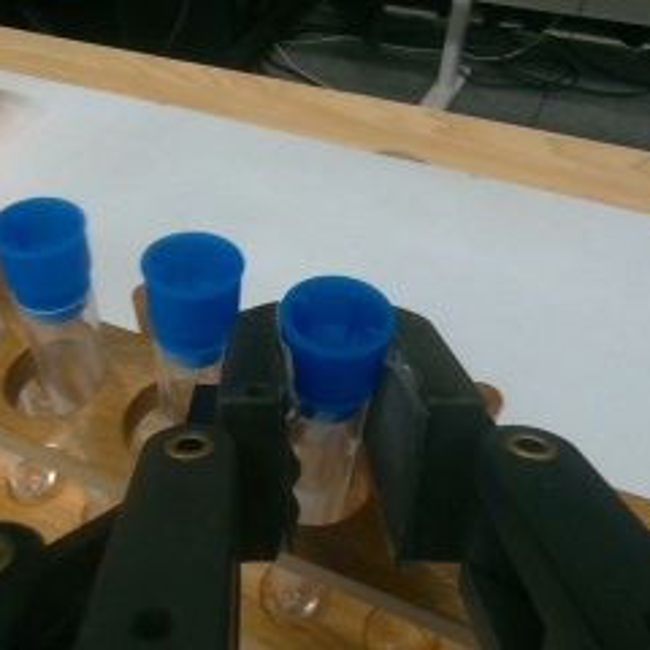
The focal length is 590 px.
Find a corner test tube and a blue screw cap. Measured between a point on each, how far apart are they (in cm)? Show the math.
Corner test tube: at (190, 264), depth: about 8.2 cm
Blue screw cap: at (337, 315), depth: about 8.7 cm
Offset in the image plane: about 2.2 cm
Depth offset = 8.7 - 8.2 = 0.5 cm
Straight-line distance = sqrt(offset in the image plane^2 + depth offset^2) = sqrt(2.2^2 + 0.5^2) = 2.3 cm
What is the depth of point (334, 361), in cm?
7.8
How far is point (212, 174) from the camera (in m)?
0.326
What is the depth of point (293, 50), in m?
1.853
